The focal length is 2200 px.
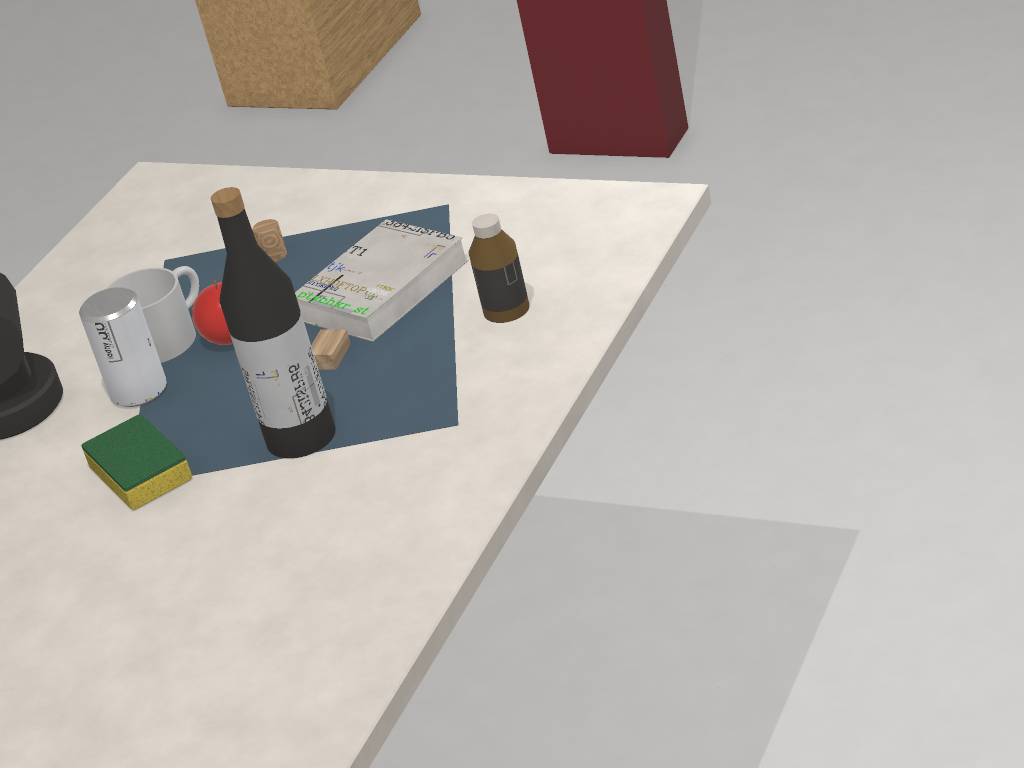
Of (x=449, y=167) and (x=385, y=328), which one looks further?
(x=449, y=167)

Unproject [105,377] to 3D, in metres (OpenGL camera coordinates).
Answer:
(-0.451, 0.007, -2.445)

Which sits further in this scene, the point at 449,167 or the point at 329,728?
the point at 449,167

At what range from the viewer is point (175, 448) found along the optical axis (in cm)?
231.8

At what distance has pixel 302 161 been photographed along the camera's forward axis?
4733 mm

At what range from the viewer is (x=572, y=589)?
3.397m

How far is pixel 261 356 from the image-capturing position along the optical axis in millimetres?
2243

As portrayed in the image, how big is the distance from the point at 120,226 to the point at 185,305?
328 mm

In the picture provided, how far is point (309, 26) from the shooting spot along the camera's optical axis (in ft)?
15.712

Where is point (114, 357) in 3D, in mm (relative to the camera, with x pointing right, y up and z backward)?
(-436, 29, -2418)

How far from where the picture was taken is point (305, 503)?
7.377 feet

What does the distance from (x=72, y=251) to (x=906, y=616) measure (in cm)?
130.3

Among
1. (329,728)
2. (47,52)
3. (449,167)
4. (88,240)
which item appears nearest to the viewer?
(329,728)

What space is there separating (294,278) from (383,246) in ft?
0.403

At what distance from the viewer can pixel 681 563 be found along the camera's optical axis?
339.6 centimetres

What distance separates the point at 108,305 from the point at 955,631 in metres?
1.380

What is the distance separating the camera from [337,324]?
250.0 centimetres
